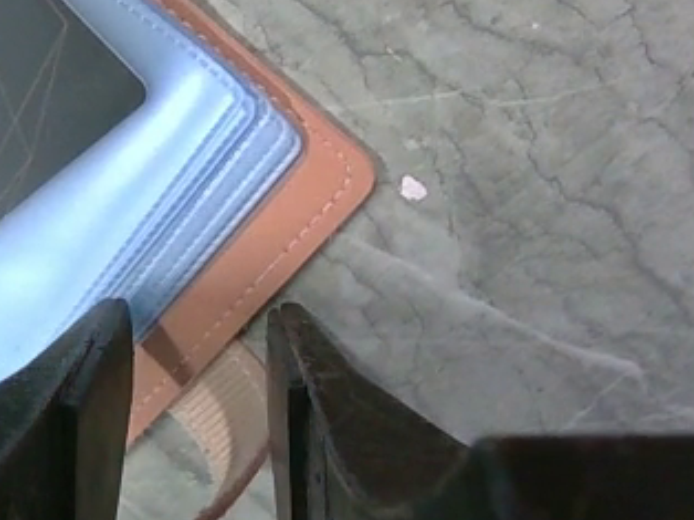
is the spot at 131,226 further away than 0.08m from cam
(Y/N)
Y

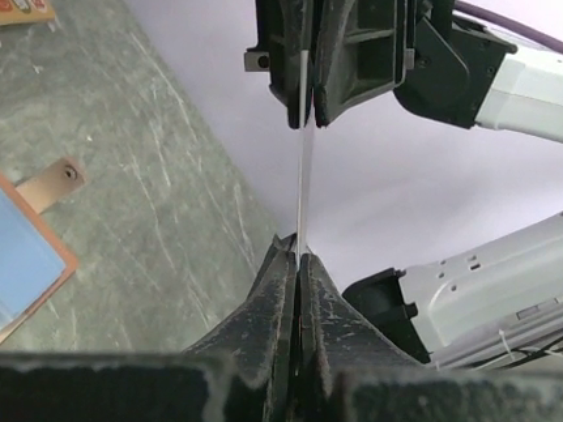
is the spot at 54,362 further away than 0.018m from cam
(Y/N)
Y

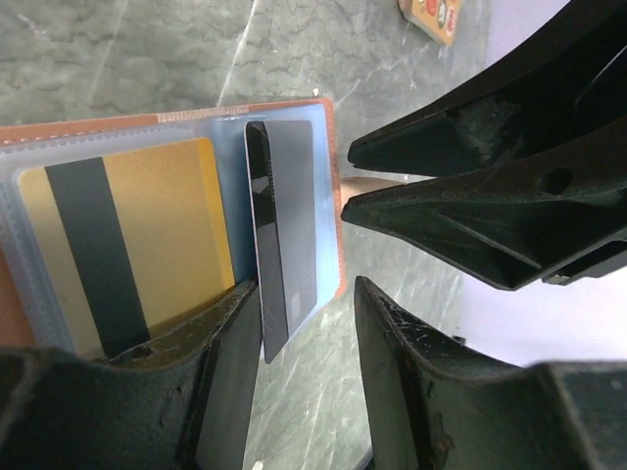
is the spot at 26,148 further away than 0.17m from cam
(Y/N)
N

